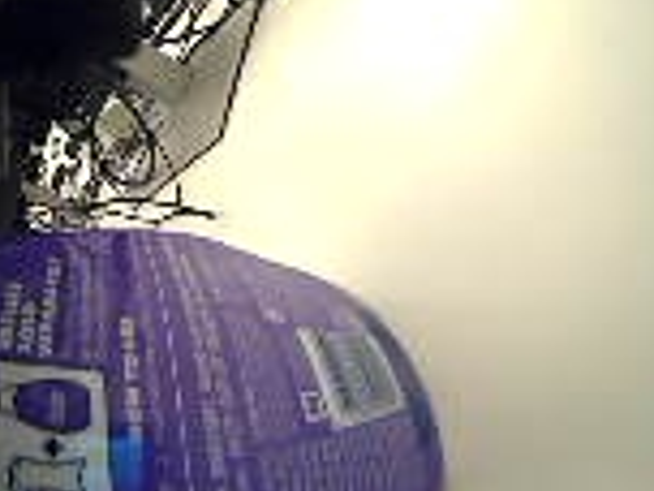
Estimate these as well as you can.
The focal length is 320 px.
Input: Please tell me the depth of the spot at pixel (531,32) as seen from the camera.
Output: around 108 mm
Input: Say the depth of the spot at pixel (376,83).
Output: around 161 mm
Input: Now find how far the spot at pixel (600,234) is from the spot at pixel (243,15).
Output: around 405 mm
